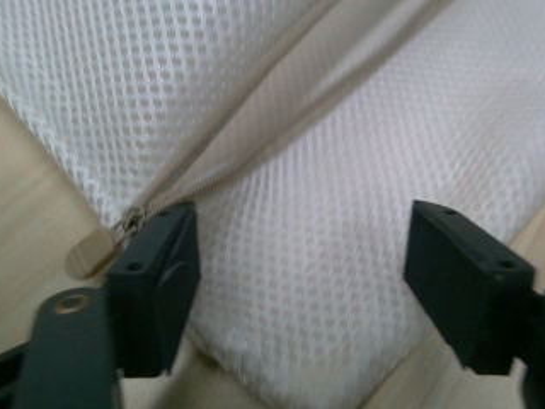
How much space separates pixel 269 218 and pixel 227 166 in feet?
0.076

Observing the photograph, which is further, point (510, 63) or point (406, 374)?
point (510, 63)

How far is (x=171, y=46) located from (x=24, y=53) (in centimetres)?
4.3

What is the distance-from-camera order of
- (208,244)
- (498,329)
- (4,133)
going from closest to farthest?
1. (498,329)
2. (208,244)
3. (4,133)

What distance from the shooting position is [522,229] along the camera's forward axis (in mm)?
126

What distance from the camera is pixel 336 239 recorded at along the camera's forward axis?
119mm

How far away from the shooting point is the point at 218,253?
99mm

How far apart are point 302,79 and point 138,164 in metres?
0.072

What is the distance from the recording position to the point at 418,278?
0.090m

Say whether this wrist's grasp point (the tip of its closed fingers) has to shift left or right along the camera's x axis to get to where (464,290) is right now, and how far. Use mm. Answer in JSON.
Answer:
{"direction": "right", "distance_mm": 30}

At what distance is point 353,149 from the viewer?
134 mm

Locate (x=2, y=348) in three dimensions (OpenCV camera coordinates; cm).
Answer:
(-7.8, 4.2, 10.5)

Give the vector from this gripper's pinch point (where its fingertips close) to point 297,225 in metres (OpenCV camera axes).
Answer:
(0.000, -0.001, 0.006)

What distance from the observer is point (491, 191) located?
127 millimetres

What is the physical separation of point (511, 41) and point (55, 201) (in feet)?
0.638

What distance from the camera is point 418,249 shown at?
90 millimetres

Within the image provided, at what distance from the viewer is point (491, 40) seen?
160mm

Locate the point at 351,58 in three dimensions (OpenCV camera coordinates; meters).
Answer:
(0.032, -0.058, 0.148)

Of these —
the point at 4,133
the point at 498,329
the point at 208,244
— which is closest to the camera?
the point at 498,329

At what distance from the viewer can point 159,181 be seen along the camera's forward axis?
0.097 meters

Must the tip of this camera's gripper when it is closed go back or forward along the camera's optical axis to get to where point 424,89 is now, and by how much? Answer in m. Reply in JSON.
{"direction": "forward", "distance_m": 0.034}

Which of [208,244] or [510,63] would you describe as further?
[510,63]

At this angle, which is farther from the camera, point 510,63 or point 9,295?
point 510,63

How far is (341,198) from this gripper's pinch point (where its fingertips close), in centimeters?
2.1

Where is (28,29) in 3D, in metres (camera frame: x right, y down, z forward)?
(-0.069, -0.049, 0.102)

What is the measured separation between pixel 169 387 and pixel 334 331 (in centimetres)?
4.9

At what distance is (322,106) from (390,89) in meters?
0.030
